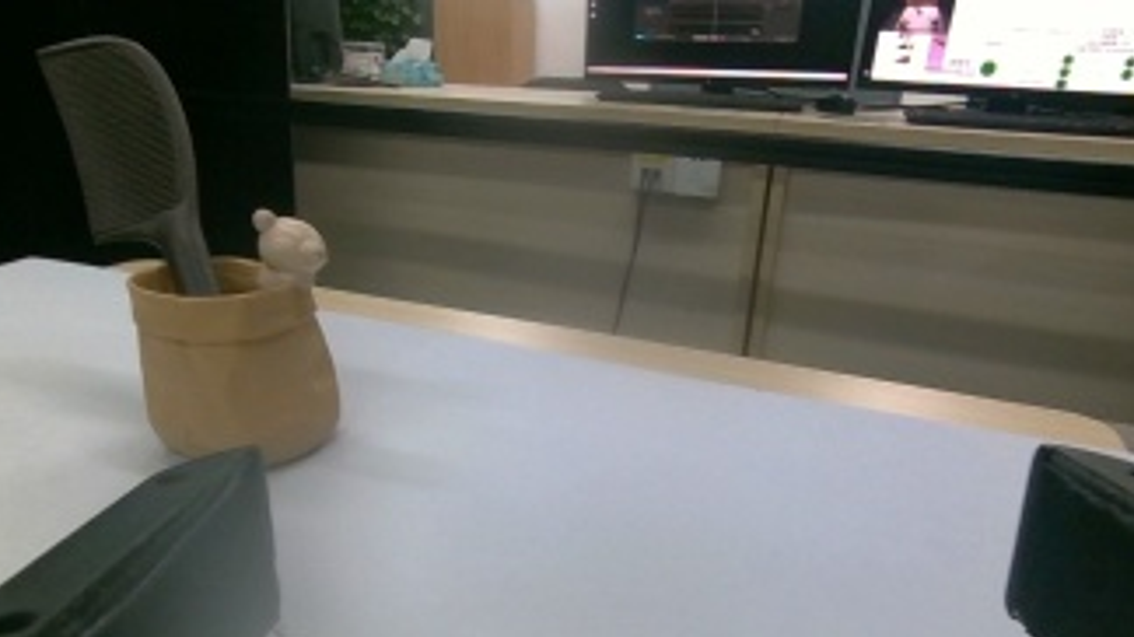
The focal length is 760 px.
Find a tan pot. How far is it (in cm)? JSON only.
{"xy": [236, 358], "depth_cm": 31.0}
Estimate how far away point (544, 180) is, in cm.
157.0
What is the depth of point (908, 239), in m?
1.412
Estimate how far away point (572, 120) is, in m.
1.176
